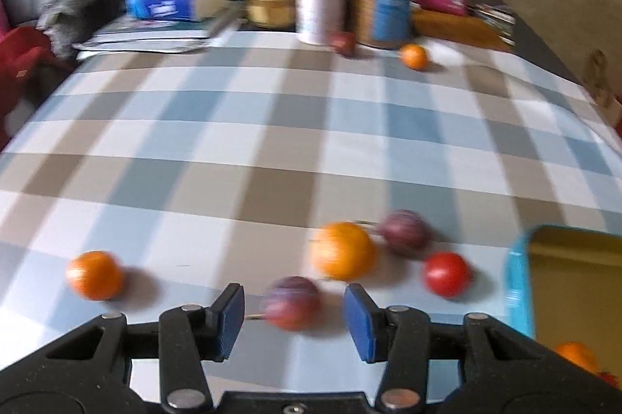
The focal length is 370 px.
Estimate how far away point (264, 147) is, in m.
0.36
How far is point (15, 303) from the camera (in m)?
0.24
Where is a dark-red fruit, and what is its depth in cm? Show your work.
Pixel: (293, 299)
Edges: (268, 291), (319, 315)
Apparent size = sqrt((319 - 268)^2 + (315 - 291)^2) = 56 px
Real size ≈ 3.6 cm
Distance = focal length * real size / apparent size = 370 * 3.6 / 56 = 23.8 cm
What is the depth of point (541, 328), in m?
0.23
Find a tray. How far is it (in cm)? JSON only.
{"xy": [602, 290], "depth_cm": 23.9}
